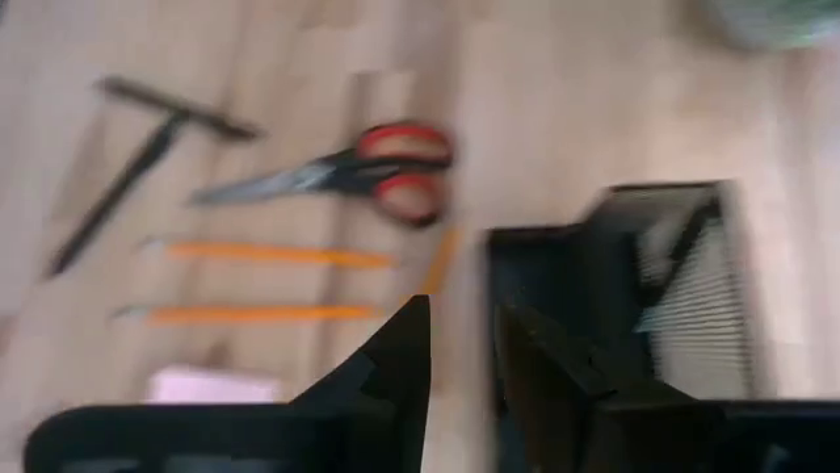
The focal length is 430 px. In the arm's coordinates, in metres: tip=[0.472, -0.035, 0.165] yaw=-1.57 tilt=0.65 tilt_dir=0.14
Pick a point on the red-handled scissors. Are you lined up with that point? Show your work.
Red-handled scissors: pixel (389, 170)
Where the gripper would land if lowered straight down: (472, 340)
Error right in the picture ≈ -0.054 m
Error up in the picture ≈ 0.113 m
Picture right, in the arm's axes = (cos(yaw), sin(yaw)) = (cos(-1.57), sin(-1.57)) = (0.001, -1.000)
Picture up, in the arm's axes = (-sin(yaw), cos(yaw)) = (1.000, 0.001)
Move = error right × picture right + error up × picture up = -0.054 × (0.001, -1.000) + 0.113 × (1.000, 0.001) = (0.113, 0.054) m
Goal = tip + move = (0.472, -0.035) + (0.113, 0.054) = (0.585, 0.019) m
Length of the move = √(0.113² + 0.054²) = 0.125 m
Lined up (within 0.02 m)? 0.125 ≥ 0.02, so no
